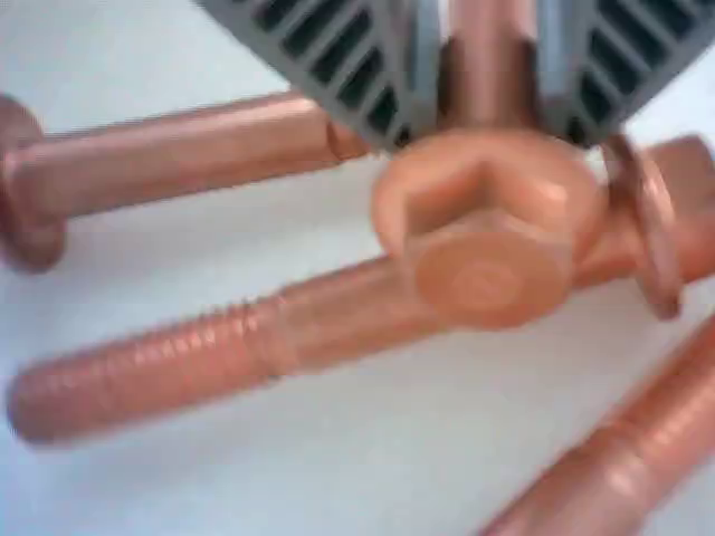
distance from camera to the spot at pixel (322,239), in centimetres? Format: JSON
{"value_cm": 14.4}

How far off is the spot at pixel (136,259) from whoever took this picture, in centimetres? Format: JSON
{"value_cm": 14.3}

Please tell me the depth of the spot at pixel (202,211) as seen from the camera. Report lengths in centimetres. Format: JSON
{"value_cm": 14.0}

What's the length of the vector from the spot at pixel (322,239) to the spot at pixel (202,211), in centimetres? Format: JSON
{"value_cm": 3.4}

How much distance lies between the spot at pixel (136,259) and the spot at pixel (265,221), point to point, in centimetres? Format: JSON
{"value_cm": 3.8}

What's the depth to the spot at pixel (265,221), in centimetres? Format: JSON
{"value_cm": 14.1}

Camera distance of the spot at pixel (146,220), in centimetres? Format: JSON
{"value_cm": 14.0}

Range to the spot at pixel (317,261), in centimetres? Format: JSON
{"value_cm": 14.6}

